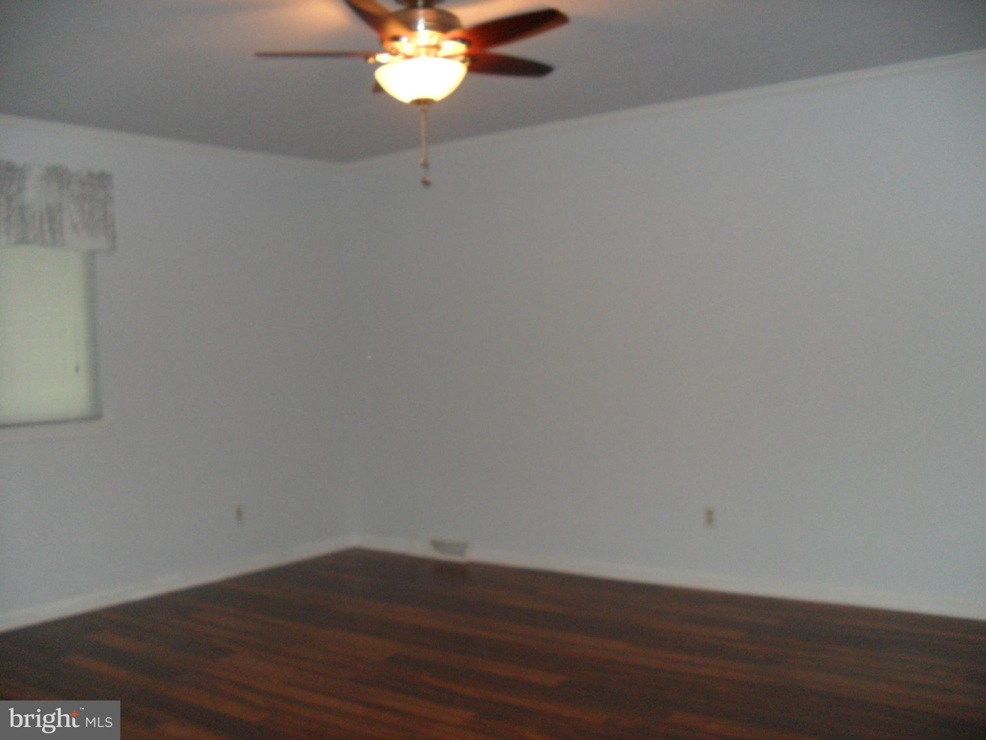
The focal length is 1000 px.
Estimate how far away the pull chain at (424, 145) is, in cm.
316.3
